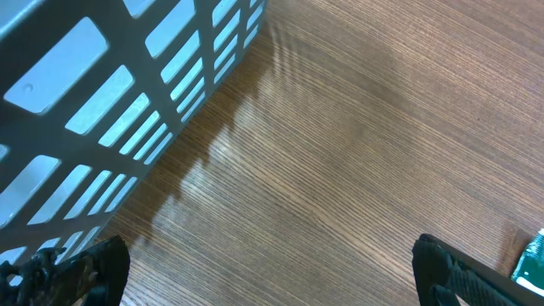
How far do the arm's fingertips sit from the green package? (Unit: cm)
Answer:
26.9 cm
